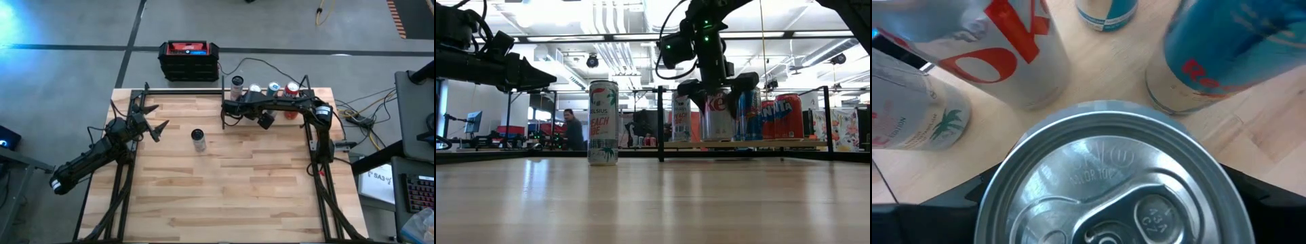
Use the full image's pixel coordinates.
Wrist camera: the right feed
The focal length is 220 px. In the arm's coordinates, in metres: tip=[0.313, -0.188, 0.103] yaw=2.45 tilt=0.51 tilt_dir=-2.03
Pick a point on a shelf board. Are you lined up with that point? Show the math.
Shelf board: at (1123, 61)
Spot straight below the gripper: (1109, 158)
Offset right in the picture ≈ 0.010 m
Offset up in the picture ≈ 0.077 m
Picture right, in the arm's axes = (cos(yaw), sin(yaw)) = (cos(2.45), sin(2.45)) = (-0.770, 0.638)
Picture up, in the arm's axes = (-sin(yaw), cos(yaw)) = (-0.638, -0.770)
Move = offset right · picture right + offset up · picture up = 0.010 · (-0.770, 0.638) + 0.077 · (-0.638, -0.770) = (-0.057, -0.053) m
Goal = tip + move = (0.313, -0.188) + (-0.057, -0.053) = (0.256, -0.241) m
Length of the move = √((-0.057)² + (-0.053)²) = 0.078 m
Lined up (within 0.02 m)? 0.078 ≥ 0.02, so no
